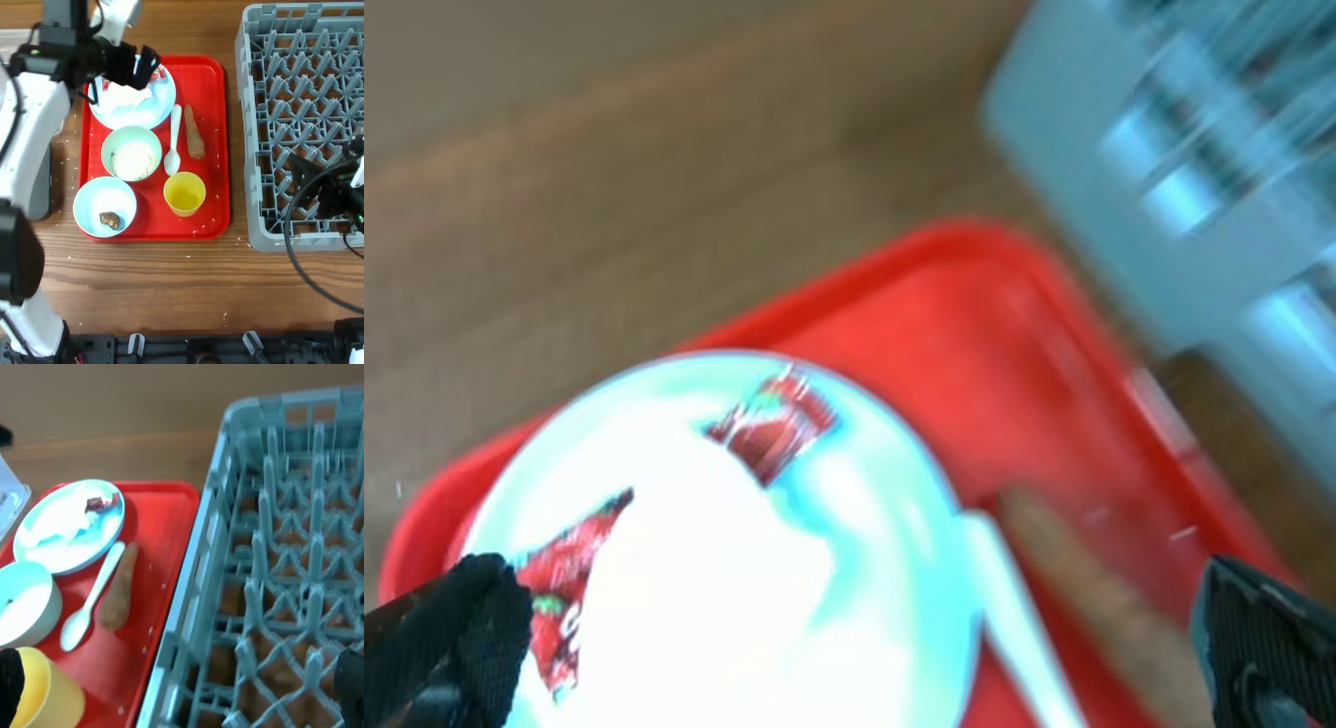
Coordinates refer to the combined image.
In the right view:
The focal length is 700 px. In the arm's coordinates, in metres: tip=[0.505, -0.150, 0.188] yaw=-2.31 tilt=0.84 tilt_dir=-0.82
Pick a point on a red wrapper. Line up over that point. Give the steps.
Red wrapper: pixel (776, 412)
Spot straight below the gripper: (811, 610)
Error right in the image ≈ -0.017 m
Error up in the image ≈ 0.074 m
Image right, in the arm's axes = (cos(yaw), sin(yaw)) = (cos(-2.31), sin(-2.31)) = (-0.674, -0.739)
Image up, in the arm's axes = (-sin(yaw), cos(yaw)) = (0.739, -0.674)
Move = error right × image right + error up × image up = -0.017 × (-0.674, -0.739) + 0.074 × (0.739, -0.674) = (0.066, -0.037) m
Target = tip + move = (0.505, -0.150) + (0.066, -0.037) = (0.571, -0.187) m
Distance to move = √(0.066² + (-0.037)²) = 0.076 m
Lined up before the move (within 0.02 m)? 0.076 ≥ 0.02, so no
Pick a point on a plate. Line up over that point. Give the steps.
Plate: pixel (892, 519)
Spot straight below the gripper: (811, 610)
Error right in the image ≈ 0.030 m
Error up in the image ≈ 0.034 m
Image right, in the arm's axes = (cos(yaw), sin(yaw)) = (cos(-2.31), sin(-2.31)) = (-0.674, -0.739)
Image up, in the arm's axes = (-sin(yaw), cos(yaw)) = (0.739, -0.674)
Move = error right × image right + error up × image up = 0.030 × (-0.674, -0.739) + 0.034 × (0.739, -0.674) = (0.005, -0.045) m
Target = tip + move = (0.505, -0.150) + (0.005, -0.045) = (0.510, -0.195) m
Distance to move = √(0.005² + (-0.045)²) = 0.045 m
Lined up before the move (within 0.02 m)? 0.045 ≥ 0.02, so no
